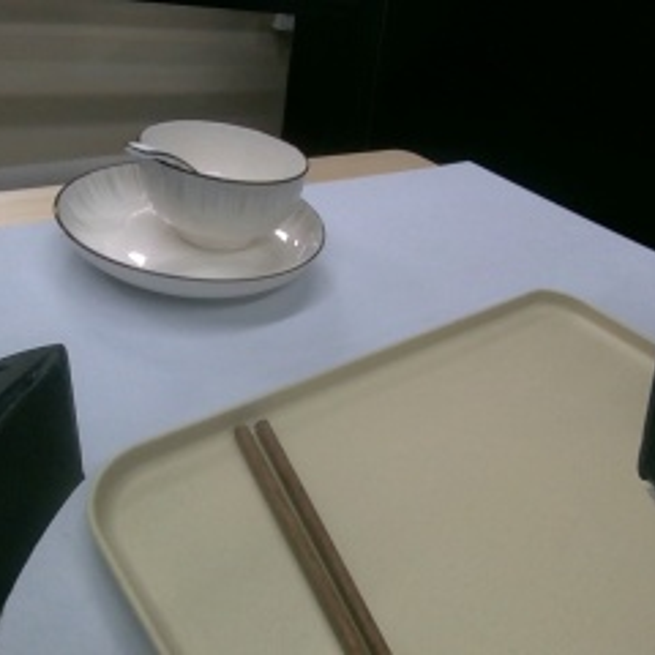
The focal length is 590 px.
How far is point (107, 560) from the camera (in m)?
0.207
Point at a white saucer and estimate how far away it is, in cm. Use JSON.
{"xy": [118, 230], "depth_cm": 41.2}
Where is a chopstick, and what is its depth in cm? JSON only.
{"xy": [282, 487], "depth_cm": 26.2}
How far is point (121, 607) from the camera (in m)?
0.209
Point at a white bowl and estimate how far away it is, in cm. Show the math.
Location: (225, 203)
Edges: (146, 185), (301, 185)
Apparent span = 301 − 146 = 155 px
Physical span ≈ 9.9 cm
Depth = focal length × physical span / apparent span = 590 × 9.9 / 155 = 37.7 cm
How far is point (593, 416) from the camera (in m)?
0.348
